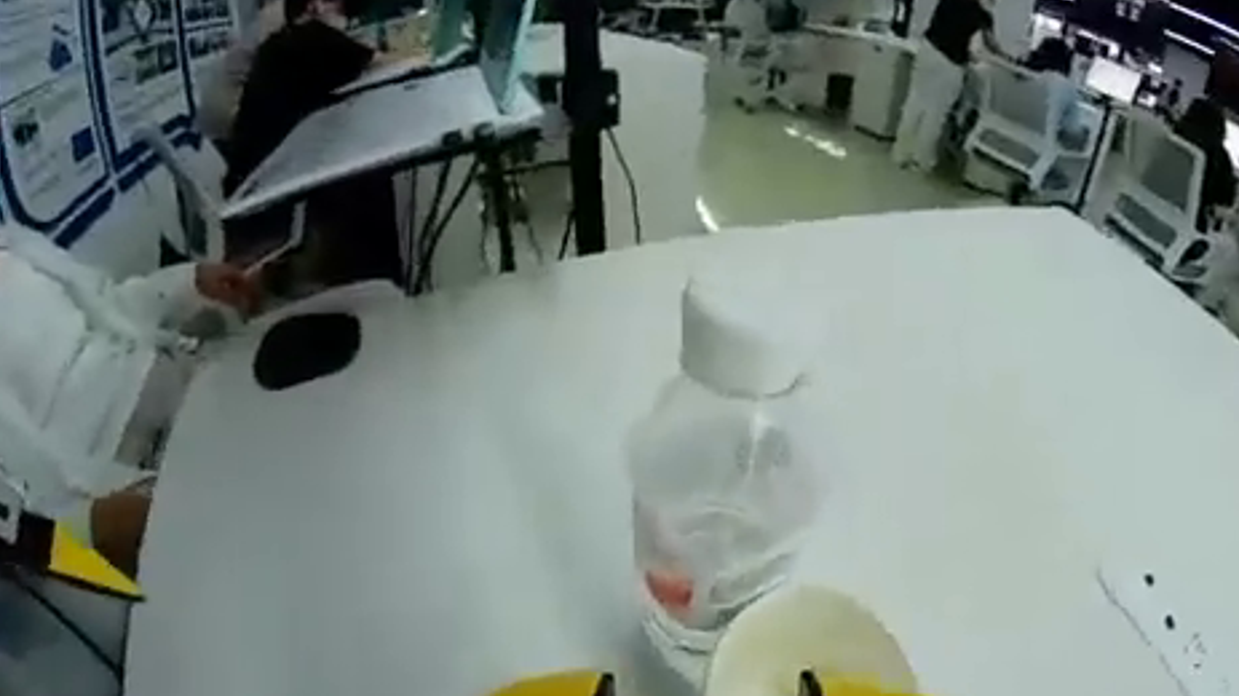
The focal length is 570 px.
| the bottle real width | 5.4cm |
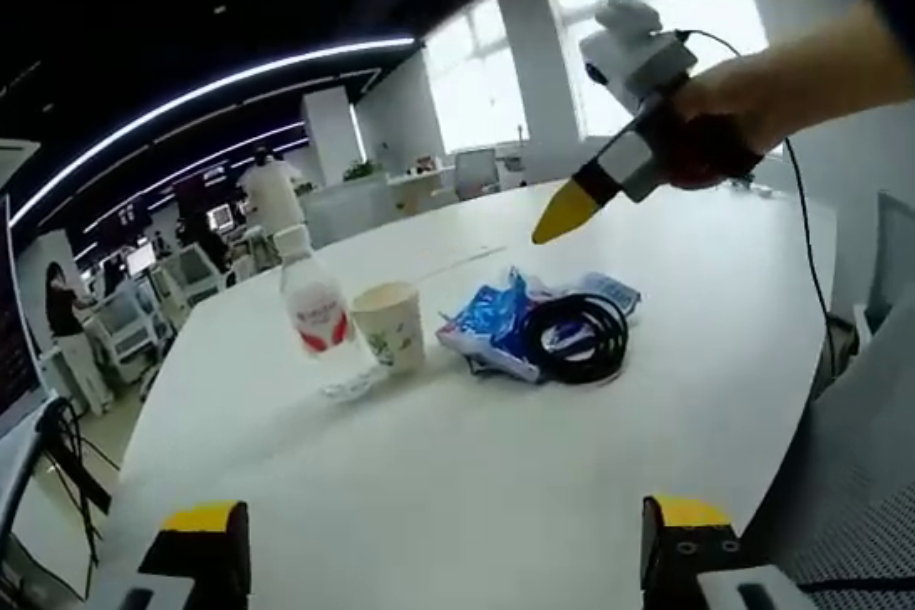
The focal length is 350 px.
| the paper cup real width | 5.8cm |
